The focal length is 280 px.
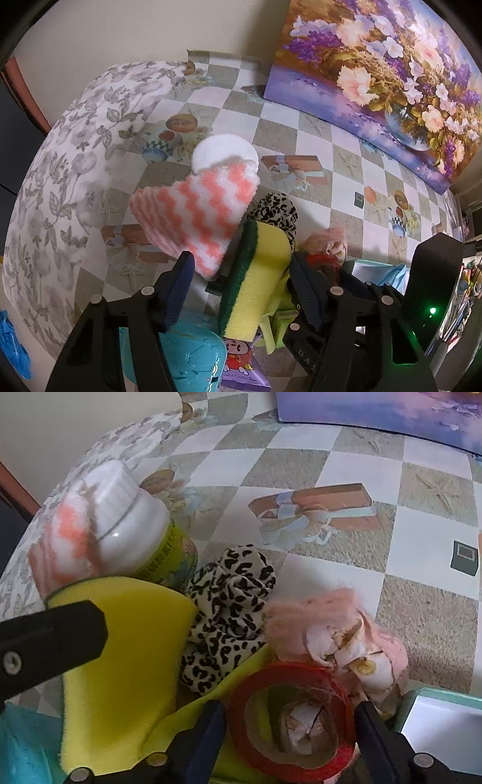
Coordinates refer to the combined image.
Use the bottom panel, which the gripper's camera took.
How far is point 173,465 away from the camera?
30.0 centimetres

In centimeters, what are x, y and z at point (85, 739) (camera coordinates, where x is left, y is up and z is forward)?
(7.4, -6.3, 9.8)

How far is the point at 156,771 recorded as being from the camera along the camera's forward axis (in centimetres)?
6.5

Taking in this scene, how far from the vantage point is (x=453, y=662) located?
11.6cm

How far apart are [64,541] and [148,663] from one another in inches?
2.69

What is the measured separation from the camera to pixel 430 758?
0.057m

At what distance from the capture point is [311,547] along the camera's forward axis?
0.182 metres

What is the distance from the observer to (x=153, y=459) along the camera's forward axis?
1.083ft

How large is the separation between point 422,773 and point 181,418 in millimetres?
476

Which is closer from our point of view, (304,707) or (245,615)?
(304,707)

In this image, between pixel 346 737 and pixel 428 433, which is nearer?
pixel 346 737

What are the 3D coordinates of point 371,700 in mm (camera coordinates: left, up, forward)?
(-58, -50, 108)

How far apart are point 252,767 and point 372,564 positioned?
136 millimetres

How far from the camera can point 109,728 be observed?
4.10 inches

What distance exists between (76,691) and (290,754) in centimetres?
9.9

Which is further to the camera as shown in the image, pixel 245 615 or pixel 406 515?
pixel 406 515

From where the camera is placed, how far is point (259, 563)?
159 millimetres

